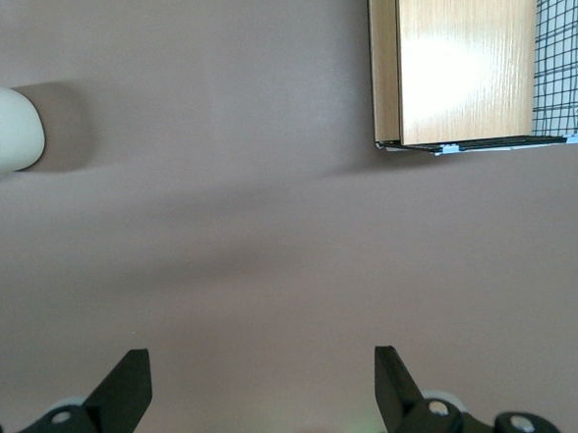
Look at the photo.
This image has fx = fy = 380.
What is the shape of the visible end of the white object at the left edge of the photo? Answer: The visible end of the white object is rounded.
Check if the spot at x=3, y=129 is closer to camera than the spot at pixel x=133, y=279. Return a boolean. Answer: true
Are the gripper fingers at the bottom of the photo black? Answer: Yes, the gripper fingers are black.
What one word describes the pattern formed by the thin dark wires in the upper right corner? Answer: Grid
